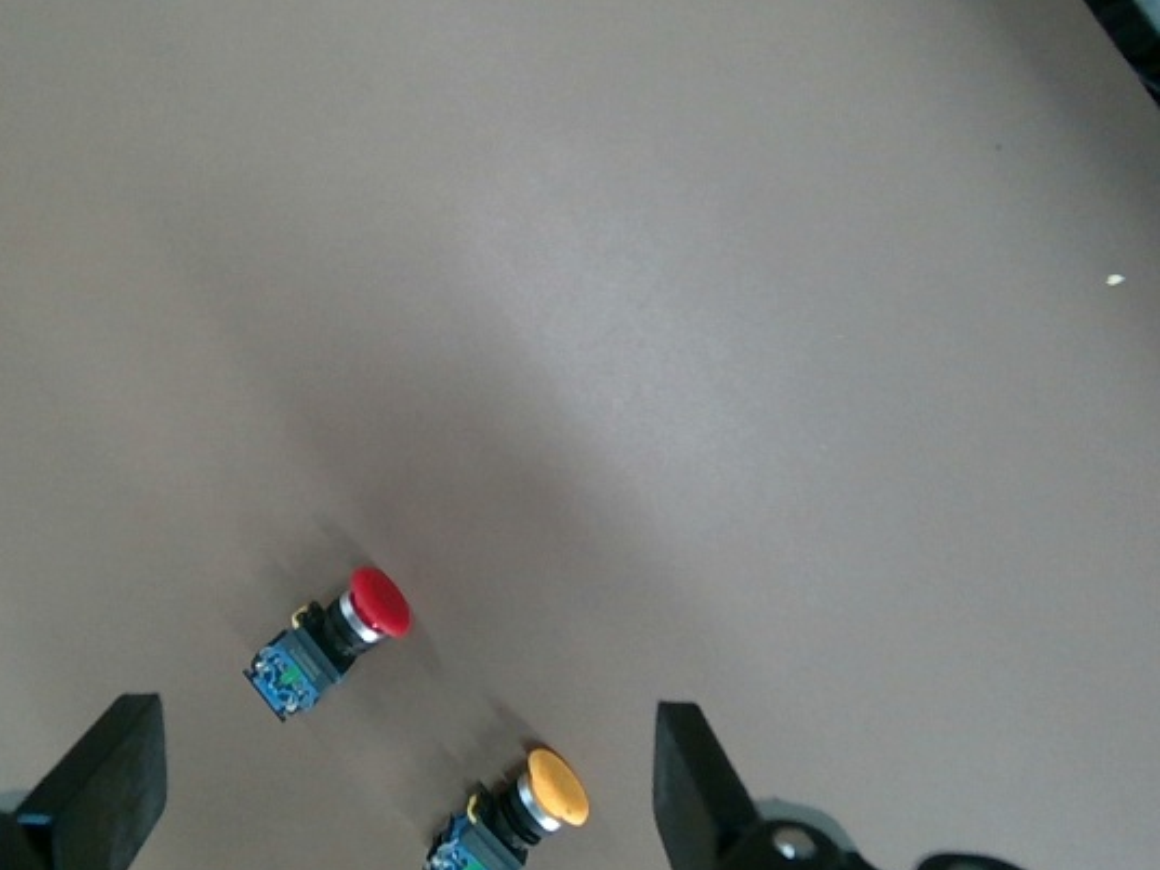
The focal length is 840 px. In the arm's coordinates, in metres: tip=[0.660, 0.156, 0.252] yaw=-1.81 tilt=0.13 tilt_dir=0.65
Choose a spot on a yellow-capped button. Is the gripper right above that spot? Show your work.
Yellow-capped button: pixel (557, 786)
Spot straight below the gripper: (497, 518)
Offset right in the picture ≈ 0.028 m
Offset up in the picture ≈ -0.124 m
Picture right, in the arm's axes = (cos(yaw), sin(yaw)) = (cos(-1.81), sin(-1.81)) = (-0.237, -0.972)
Picture up, in the arm's axes = (-sin(yaw), cos(yaw)) = (0.972, -0.237)
Move = offset right × picture right + offset up × picture up = 0.028 × (-0.237, -0.972) + (-0.124) × (0.972, -0.237) = (-0.127, 0.002) m
Target = tip + move = (0.660, 0.156) + (-0.127, 0.002) = (0.533, 0.158) m
Length of the move = √((-0.127)² + 0.002²) = 0.127 m
Lined up (within 0.02 m)? 0.127 ≥ 0.02, so no
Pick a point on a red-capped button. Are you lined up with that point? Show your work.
Red-capped button: pixel (377, 598)
Spot straight below the gripper: (497, 518)
Offset right in the picture ≈ -0.056 m
Offset up in the picture ≈ -0.035 m
Picture right, in the arm's axes = (cos(yaw), sin(yaw)) = (cos(-1.81), sin(-1.81)) = (-0.237, -0.972)
Picture up, in the arm's axes = (-sin(yaw), cos(yaw)) = (0.972, -0.237)
Move = offset right × picture right + offset up × picture up = -0.056 × (-0.237, -0.972) + (-0.035) × (0.972, -0.237) = (-0.021, 0.063) m
Target = tip + move = (0.660, 0.156) + (-0.021, 0.063) = (0.639, 0.219) m
Length of the move = √((-0.021)² + 0.063²) = 0.066 m
Lined up (within 0.02 m)? 0.066 ≥ 0.02, so no
